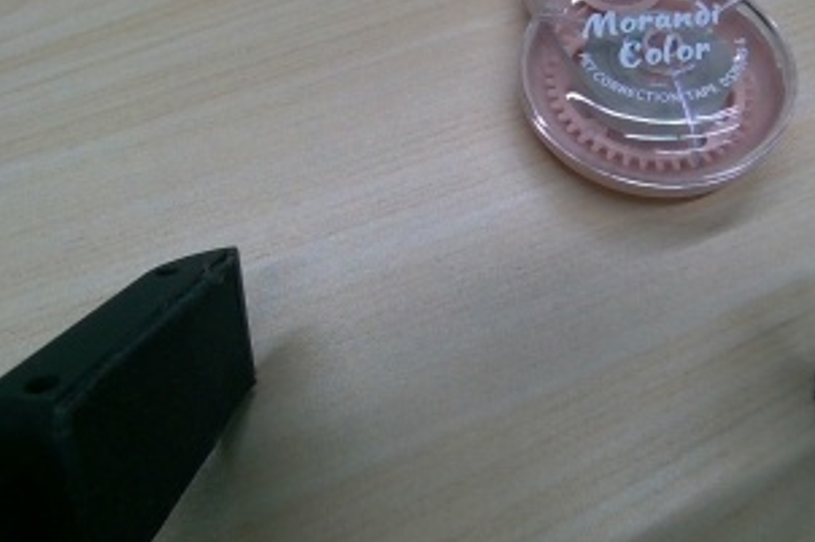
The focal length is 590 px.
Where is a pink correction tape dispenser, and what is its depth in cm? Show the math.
Pixel: (659, 74)
Opposite edges: (524, 57), (789, 57)
Span in the image = 789 - 524 = 265 px
Real span ≈ 5.0 cm
Distance from the camera = focal length · real span / span in the image = 590 · 5.0 / 265 = 11.1 cm
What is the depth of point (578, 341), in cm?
9.8
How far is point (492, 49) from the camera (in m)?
0.127
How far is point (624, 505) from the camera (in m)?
0.087
